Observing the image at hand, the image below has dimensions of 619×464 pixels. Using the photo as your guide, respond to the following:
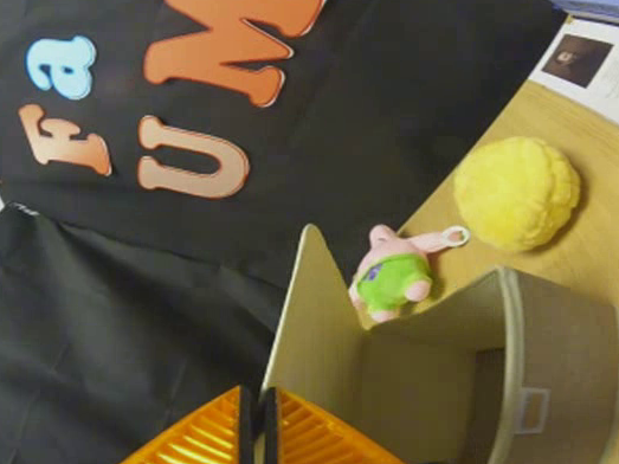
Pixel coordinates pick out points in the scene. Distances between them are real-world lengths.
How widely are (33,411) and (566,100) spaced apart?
1282 mm

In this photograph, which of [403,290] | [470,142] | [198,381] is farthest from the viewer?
[198,381]

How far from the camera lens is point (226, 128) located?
860mm

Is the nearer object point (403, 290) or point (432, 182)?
point (403, 290)

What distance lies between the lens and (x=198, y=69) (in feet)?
2.47

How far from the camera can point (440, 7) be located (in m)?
0.58

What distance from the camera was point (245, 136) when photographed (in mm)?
871

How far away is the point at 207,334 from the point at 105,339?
1.019 ft

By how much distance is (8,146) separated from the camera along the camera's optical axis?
0.93 metres

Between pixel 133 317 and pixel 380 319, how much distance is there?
75.9 cm

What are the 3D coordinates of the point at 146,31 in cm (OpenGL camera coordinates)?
(-33.7, 51.6, -69.0)

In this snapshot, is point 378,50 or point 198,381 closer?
point 378,50

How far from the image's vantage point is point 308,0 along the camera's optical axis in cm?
62.0

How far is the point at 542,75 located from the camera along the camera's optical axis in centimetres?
48.2

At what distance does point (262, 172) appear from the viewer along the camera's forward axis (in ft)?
3.09

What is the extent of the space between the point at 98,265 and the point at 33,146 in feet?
1.61

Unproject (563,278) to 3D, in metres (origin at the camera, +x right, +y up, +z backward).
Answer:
(0.256, -0.047, -0.325)

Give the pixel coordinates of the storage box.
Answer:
(532, 394)
